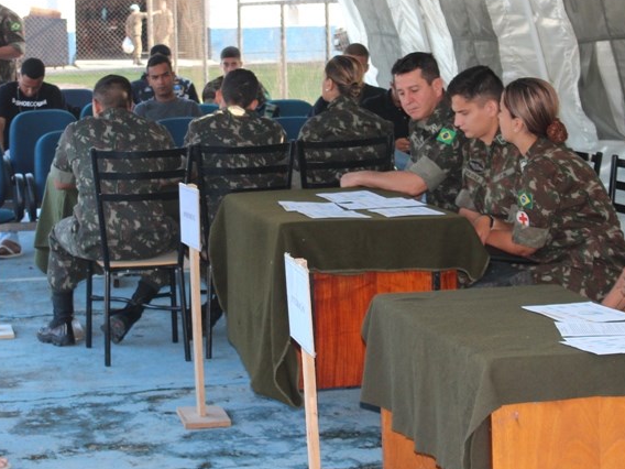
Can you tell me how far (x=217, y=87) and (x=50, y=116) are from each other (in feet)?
3.93

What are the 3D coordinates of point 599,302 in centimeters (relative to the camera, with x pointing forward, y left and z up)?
(447, -103, -24)

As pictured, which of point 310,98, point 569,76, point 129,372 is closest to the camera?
point 129,372

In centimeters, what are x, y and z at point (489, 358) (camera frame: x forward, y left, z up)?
(279, -40, -28)

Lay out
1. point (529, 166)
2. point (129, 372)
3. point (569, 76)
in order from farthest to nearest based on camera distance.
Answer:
point (569, 76), point (129, 372), point (529, 166)

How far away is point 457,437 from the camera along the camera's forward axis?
2.94m

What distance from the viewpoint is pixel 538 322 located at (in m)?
3.14

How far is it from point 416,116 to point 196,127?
3.55 feet

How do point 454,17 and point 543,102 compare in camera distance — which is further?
point 454,17

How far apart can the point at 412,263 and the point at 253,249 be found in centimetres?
69

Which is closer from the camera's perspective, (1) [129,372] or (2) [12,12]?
(1) [129,372]

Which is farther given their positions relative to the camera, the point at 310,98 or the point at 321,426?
the point at 310,98

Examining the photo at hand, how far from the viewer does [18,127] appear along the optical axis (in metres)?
8.37

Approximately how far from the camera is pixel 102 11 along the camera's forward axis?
23.1m

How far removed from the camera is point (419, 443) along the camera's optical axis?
3.17 meters

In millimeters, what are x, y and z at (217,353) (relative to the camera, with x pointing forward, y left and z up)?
(6008, 461, -577)

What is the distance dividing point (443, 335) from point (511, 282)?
1930mm

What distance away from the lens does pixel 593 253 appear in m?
4.53

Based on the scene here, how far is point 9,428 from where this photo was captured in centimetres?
478

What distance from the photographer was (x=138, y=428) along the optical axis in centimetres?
478

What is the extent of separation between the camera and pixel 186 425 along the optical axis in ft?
15.6

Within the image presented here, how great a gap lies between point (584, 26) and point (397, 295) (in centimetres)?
407

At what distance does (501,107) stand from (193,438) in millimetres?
1710
